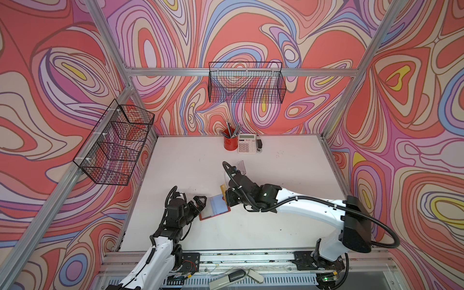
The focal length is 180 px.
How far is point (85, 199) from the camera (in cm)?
67.9
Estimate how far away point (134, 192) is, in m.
1.011
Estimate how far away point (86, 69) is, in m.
0.694
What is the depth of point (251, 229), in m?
0.846
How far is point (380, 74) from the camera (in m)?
0.818
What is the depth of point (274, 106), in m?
1.127
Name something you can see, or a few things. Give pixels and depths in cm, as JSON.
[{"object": "black stapler", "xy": [259, 144], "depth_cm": 112.9}, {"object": "red pen cup", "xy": [230, 144], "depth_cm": 111.0}, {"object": "grey handheld device", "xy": [251, 273], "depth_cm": 69.9}, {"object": "white pink calculator", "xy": [247, 143], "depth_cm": 117.6}]
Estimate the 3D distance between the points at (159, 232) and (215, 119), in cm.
76.9
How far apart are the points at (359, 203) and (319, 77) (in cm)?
77.0
